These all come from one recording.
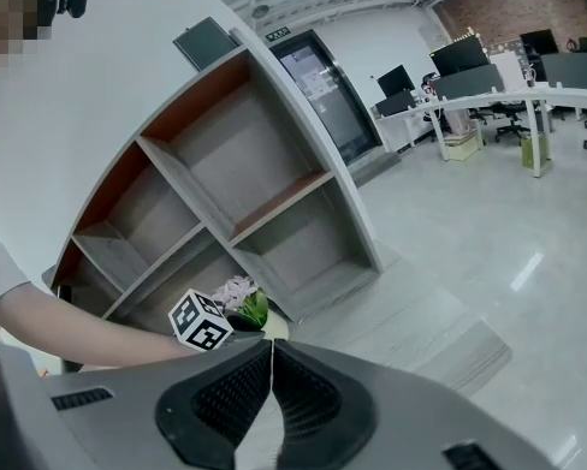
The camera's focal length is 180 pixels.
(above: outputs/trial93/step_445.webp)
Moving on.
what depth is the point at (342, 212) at It's about 17.9 inches away.
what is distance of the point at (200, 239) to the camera Roughly 18.1 inches from the viewpoint.
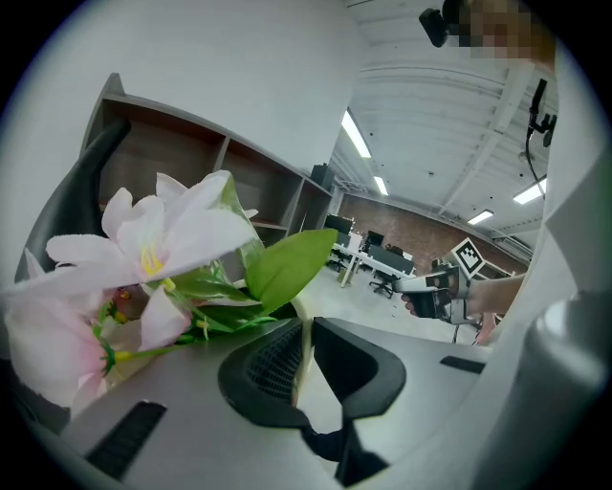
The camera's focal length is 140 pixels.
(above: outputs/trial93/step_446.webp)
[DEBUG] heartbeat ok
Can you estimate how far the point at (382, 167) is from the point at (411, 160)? That's roughly 35.5 inches.
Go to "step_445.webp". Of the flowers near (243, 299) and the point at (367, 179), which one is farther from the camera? The point at (367, 179) is deeper.
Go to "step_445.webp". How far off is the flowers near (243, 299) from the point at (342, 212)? It's about 12.6 inches.
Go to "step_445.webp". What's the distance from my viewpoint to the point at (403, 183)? I'd estimate 90.9 inches.
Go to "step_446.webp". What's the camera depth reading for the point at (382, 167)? Close to 124.2 inches.
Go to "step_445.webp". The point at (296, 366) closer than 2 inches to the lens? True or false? False.
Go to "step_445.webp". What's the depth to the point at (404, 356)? Estimated at 10.0 inches.
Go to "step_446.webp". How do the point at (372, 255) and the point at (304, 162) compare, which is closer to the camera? The point at (304, 162) sits closer.
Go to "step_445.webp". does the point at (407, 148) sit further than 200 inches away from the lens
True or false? False.
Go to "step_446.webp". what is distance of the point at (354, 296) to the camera Roughly 100.1 inches from the viewpoint.
